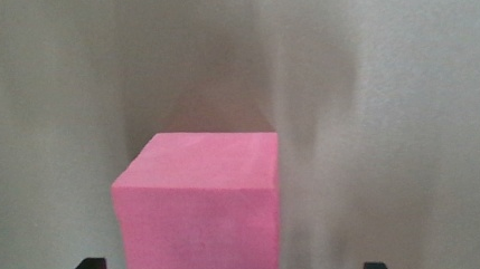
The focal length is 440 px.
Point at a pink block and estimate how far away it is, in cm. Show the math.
Location: (196, 199)
Edge pixels: (121, 227), (278, 227)
Size in pixels = 278 - 121 = 157 px
Physical size ≈ 5.8 cm
Depth = focal length * physical size / size in pixels = 440 * 5.8 / 157 = 16.3 cm
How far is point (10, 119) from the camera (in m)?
0.21
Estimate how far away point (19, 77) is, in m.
0.21
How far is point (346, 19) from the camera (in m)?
0.19
